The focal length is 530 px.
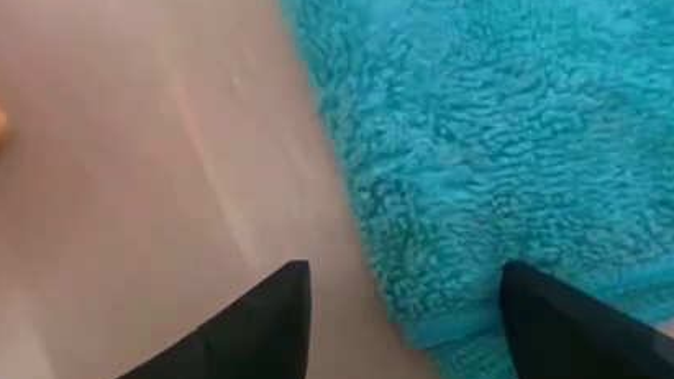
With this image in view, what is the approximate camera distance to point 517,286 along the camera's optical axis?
9.7 centimetres

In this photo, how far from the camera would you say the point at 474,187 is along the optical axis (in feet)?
0.375

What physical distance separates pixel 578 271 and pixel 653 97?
0.143 ft

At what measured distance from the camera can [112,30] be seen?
5.13 inches

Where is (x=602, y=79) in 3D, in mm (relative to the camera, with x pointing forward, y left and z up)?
(118, -60, 25)

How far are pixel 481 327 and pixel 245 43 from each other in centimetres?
8.4

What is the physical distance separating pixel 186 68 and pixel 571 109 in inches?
3.50

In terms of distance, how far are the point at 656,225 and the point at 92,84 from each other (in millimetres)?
131

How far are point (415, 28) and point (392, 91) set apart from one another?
1.6cm

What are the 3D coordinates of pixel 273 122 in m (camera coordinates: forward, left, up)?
(0.125, 0.015, 0.015)

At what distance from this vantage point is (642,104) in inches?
4.60

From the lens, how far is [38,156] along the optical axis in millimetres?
124

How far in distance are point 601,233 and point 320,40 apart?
74mm

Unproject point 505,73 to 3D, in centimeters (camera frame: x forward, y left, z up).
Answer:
(11.9, -3.8, 2.6)

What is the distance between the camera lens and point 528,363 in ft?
0.303

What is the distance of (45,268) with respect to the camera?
0.391ft

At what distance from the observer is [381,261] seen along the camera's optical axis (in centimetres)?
11.4

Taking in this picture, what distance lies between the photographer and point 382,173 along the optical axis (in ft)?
0.378
